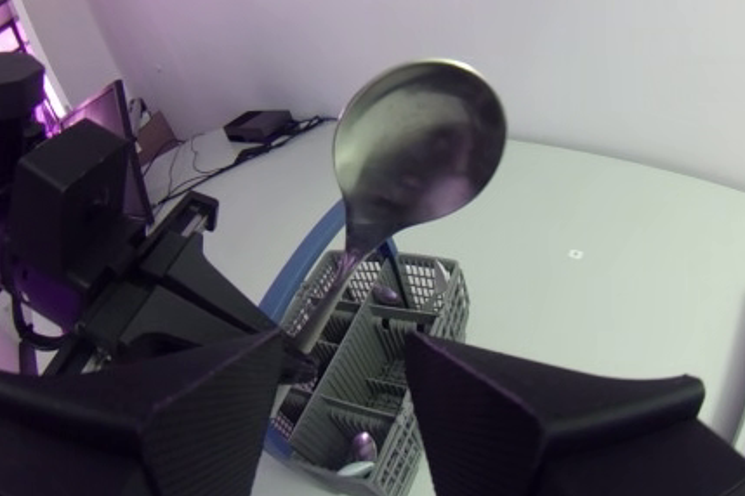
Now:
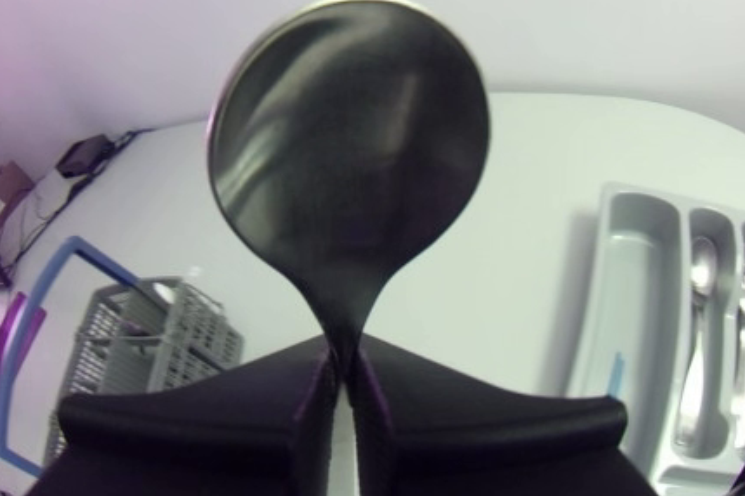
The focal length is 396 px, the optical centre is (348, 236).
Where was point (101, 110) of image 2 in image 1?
[286, 87]
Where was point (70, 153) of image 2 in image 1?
[243, 119]
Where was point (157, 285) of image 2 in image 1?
[412, 264]
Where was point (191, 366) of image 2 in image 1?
hidden
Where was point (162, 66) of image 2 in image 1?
[379, 63]
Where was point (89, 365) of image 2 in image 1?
[302, 323]
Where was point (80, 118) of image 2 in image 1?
[261, 89]
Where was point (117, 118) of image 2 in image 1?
[304, 100]
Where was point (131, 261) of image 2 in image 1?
hidden
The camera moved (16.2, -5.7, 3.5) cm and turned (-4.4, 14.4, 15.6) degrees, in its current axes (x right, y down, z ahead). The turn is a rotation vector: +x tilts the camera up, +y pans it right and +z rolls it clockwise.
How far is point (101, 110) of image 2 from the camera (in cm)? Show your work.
Same point in image 1: (286, 87)
Lens distortion: too large to triangulate
Depth by eye ≈ 95.8 cm
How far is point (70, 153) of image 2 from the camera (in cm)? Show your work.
Same point in image 1: (243, 119)
Lens distortion: too large to triangulate
Depth by eye ≈ 101.0 cm
